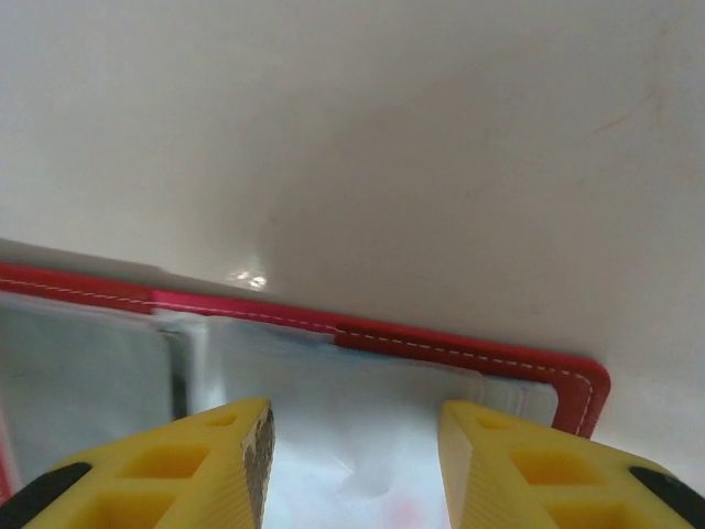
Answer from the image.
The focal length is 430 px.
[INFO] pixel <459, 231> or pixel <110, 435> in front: Pixel <459, 231>.
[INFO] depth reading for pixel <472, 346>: 0.093 meters.
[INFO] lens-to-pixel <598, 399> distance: 0.092 meters.
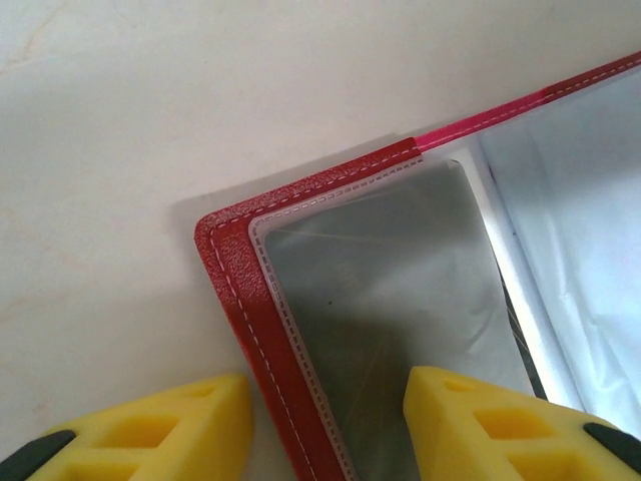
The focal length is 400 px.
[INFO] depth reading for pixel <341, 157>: 0.099 meters.
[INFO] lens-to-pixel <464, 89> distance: 0.107 meters.
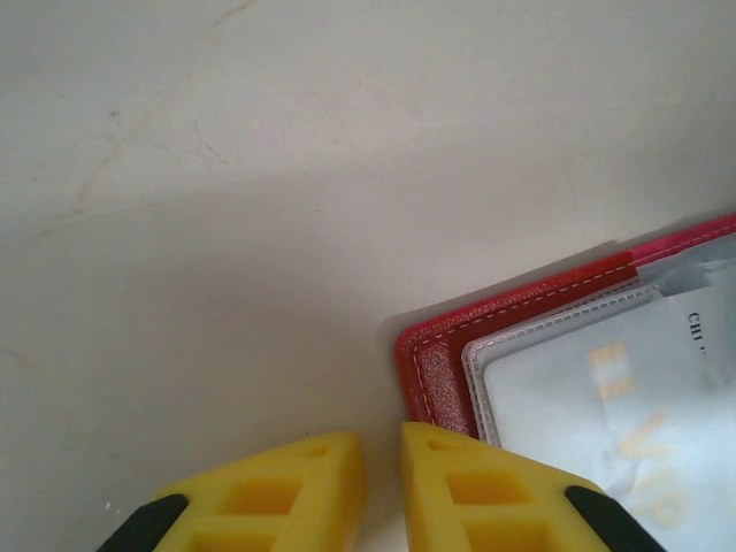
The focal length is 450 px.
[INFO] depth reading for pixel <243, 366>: 0.083 meters.
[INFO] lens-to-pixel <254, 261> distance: 0.081 meters.
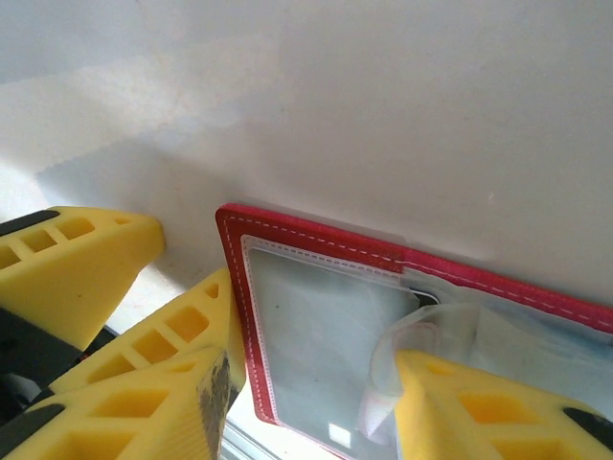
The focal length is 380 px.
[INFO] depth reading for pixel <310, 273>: 0.102 meters.
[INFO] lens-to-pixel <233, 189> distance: 0.112 meters.
